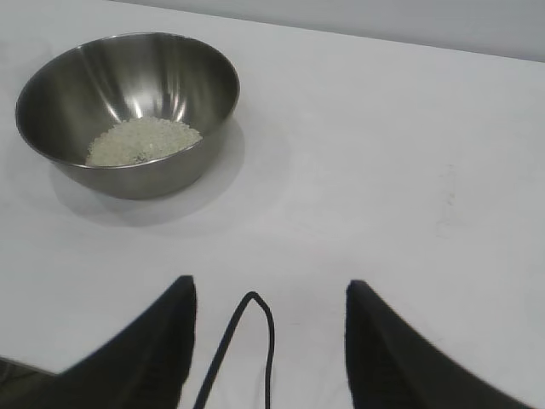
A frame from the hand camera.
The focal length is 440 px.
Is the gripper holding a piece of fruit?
No, there is no fruit in the gripper.
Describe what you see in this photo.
A shiny metal bowl holding small white grains sits toward the upper left of a plain white table. Two dark, blurry gripper fingers reach in from the bottom edge, with a thin black cable looping up between them. The rest of the table is mostly empty.
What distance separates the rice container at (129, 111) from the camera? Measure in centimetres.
It's about 46.8 centimetres away.
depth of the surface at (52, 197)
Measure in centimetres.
Somewhere near 41.4 centimetres.
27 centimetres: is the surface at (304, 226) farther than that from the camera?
yes
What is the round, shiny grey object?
It is a metal bowl.
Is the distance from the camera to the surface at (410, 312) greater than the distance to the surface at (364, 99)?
no
